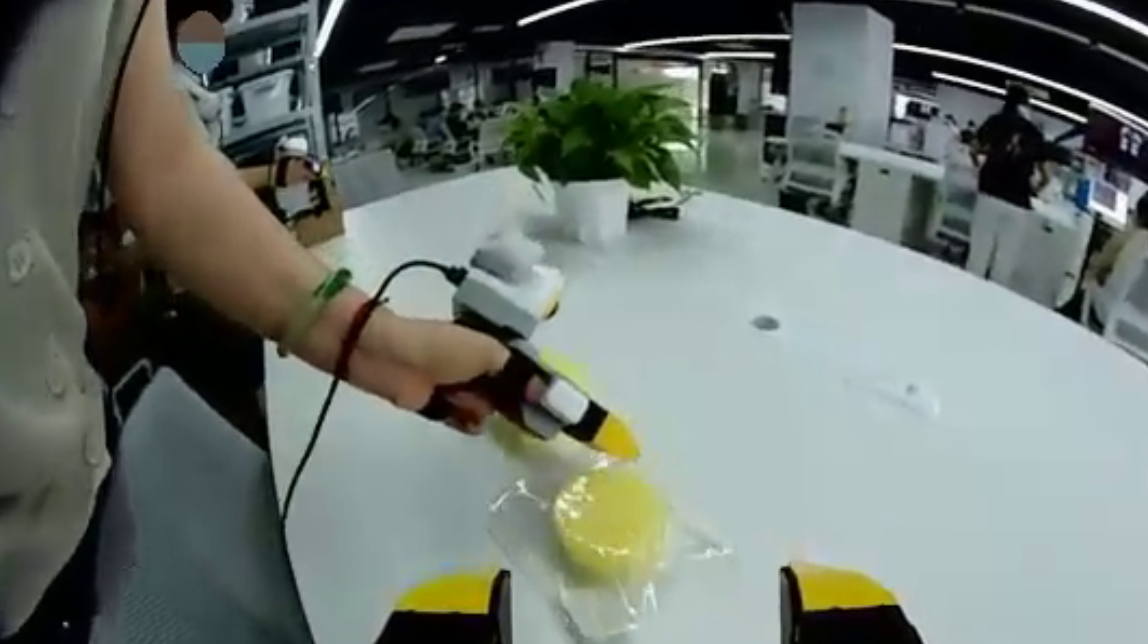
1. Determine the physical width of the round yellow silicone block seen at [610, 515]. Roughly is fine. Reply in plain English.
It's about 8 centimeters across.
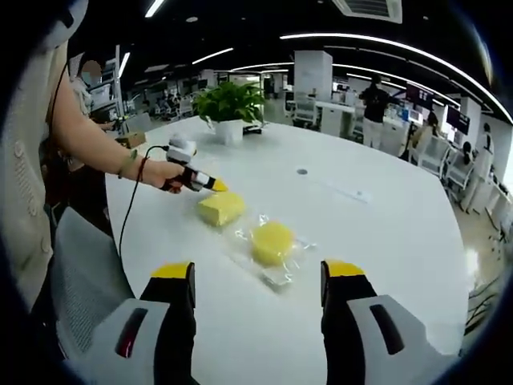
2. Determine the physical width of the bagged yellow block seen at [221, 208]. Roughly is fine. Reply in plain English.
It's about 11 centimeters across.
